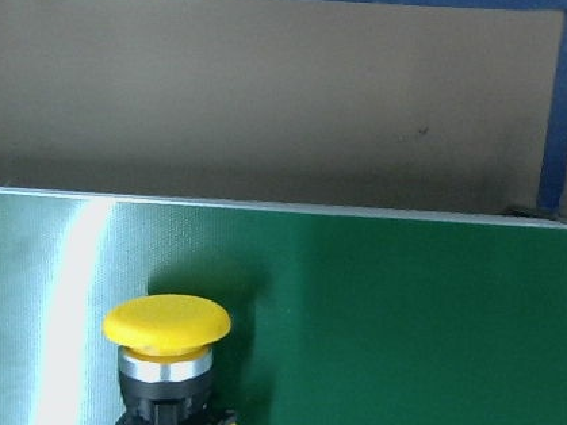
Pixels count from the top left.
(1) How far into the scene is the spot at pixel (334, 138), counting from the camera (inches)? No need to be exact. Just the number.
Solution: 11
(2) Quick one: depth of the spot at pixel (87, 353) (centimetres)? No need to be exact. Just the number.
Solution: 22
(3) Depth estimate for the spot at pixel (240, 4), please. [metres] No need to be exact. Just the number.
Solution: 0.27
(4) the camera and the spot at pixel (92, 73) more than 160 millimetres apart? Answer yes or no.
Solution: yes
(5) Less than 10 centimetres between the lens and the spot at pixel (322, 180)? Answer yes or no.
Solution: no
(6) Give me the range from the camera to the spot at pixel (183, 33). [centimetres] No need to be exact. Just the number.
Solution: 28
